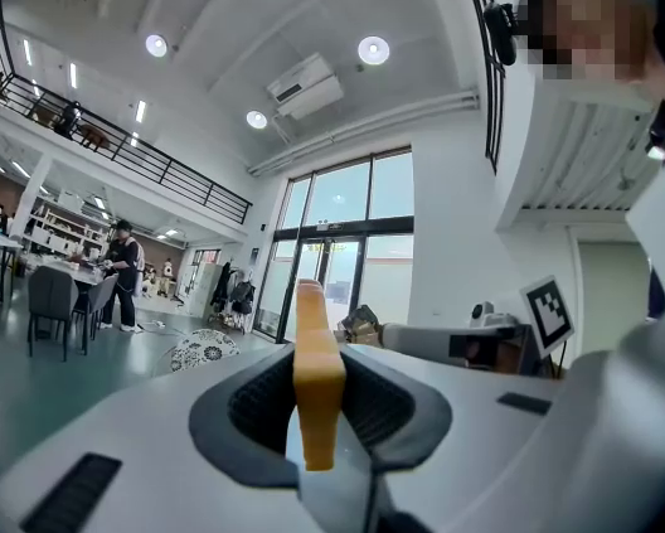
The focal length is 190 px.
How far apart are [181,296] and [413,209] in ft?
23.920

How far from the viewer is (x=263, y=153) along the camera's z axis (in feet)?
16.610

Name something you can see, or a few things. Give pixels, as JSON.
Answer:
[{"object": "bread", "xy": [310, 324]}]

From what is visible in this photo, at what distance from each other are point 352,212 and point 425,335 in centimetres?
376.2

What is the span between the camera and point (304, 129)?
427.3cm

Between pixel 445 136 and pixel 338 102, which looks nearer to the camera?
pixel 445 136

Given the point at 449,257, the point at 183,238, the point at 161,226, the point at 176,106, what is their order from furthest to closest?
the point at 183,238 > the point at 161,226 > the point at 176,106 > the point at 449,257

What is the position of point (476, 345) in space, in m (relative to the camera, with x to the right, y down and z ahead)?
(0.125, 0.069, 0.140)

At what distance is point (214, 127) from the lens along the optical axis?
365.3 cm

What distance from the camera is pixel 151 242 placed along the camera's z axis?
4888 millimetres

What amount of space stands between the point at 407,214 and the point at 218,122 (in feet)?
17.033

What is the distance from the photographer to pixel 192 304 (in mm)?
4388

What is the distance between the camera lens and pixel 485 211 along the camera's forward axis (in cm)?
226.3

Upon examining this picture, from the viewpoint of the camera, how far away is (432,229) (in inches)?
103.37

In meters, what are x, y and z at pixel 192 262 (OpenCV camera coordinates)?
(-5.023, -0.076, 5.754)

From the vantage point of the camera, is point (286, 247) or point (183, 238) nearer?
point (286, 247)

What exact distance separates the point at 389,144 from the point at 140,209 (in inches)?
238.63

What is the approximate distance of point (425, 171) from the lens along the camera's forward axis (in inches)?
111.74
